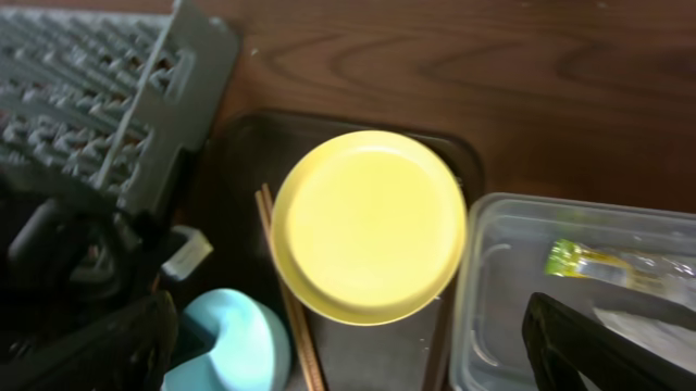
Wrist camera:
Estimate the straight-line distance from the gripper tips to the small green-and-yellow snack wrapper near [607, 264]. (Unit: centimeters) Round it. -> ~26 cm.
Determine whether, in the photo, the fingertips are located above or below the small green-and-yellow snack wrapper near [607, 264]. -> Below.
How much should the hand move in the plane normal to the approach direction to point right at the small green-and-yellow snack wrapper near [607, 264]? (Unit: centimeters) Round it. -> 19 cm right, then 8 cm down.
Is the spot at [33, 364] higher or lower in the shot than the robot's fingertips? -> Lower.
